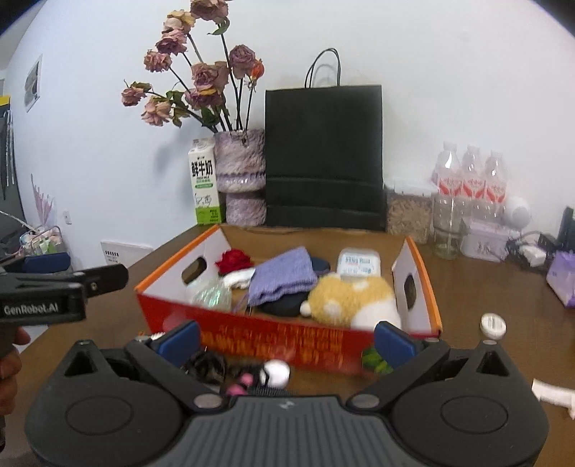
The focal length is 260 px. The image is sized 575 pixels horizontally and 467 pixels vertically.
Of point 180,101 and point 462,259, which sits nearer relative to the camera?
point 462,259

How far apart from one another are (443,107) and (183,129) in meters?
0.723

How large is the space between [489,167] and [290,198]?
476 millimetres

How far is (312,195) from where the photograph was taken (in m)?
0.555

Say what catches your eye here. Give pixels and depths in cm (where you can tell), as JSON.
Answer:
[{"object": "white wipes tub", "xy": [359, 262], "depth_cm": 37.1}, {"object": "seed jar", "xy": [408, 212], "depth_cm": 50.2}, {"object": "yellow plush toy", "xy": [350, 296], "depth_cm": 29.0}, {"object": "purple cloth", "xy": [284, 274], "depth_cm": 34.6}, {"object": "small white round lid", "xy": [493, 323], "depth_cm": 27.3}, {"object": "glass", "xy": [447, 233]}]

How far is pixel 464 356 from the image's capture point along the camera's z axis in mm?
73

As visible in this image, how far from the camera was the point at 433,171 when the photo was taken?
53.3cm

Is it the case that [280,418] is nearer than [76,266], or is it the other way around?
[280,418]

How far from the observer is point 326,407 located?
53 mm

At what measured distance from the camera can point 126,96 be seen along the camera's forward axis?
18.95 inches

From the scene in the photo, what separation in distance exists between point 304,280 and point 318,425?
27.5 centimetres

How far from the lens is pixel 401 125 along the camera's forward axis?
0.517 meters

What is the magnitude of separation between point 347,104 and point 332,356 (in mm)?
450

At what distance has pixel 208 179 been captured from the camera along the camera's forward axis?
2.111 ft

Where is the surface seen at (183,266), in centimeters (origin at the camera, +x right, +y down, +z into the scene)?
(-14.9, 1.0, 36.2)

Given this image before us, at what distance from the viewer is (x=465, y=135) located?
1.527 ft

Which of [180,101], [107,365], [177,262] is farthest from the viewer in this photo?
[180,101]

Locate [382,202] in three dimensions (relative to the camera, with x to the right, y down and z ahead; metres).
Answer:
(0.190, -0.116, 0.508)
